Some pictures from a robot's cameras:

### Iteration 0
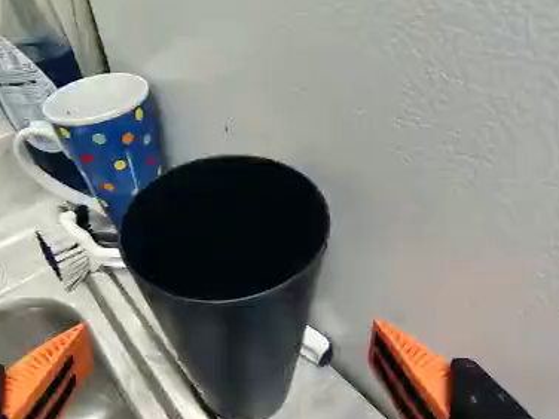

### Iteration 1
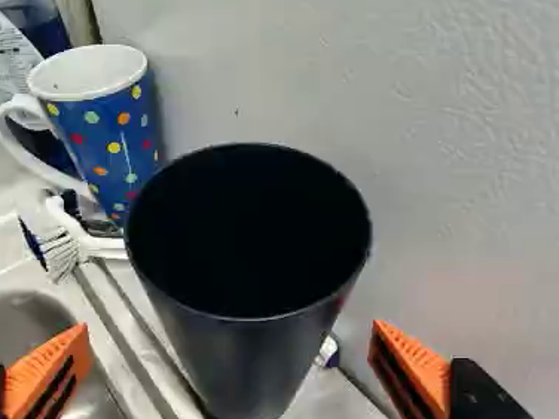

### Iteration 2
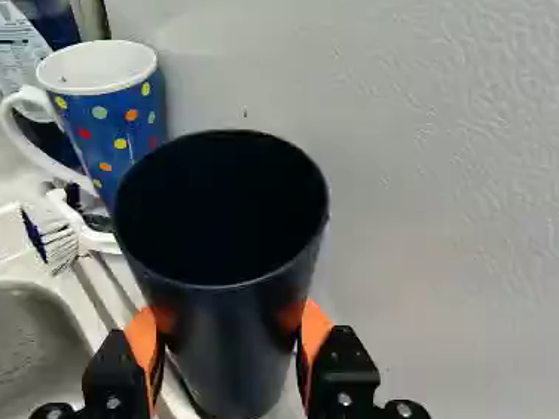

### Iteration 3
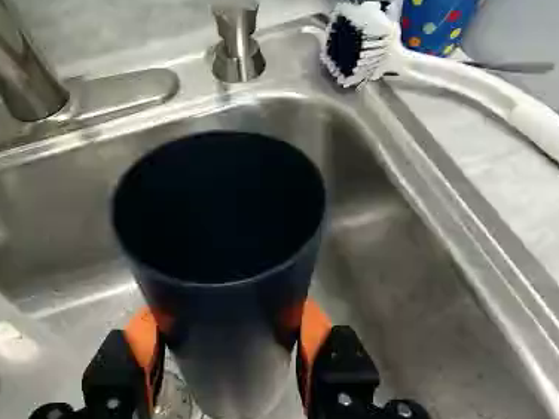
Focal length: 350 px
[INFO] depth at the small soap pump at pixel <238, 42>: 35 centimeters
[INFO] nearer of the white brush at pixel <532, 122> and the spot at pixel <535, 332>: the spot at pixel <535, 332>
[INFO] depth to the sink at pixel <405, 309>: 33 centimeters
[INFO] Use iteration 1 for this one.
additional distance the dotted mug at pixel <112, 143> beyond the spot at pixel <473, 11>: 15 centimeters
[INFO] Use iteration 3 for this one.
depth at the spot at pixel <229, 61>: 36 centimeters
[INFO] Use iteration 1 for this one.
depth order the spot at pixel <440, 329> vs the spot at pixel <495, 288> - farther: the spot at pixel <440, 329>
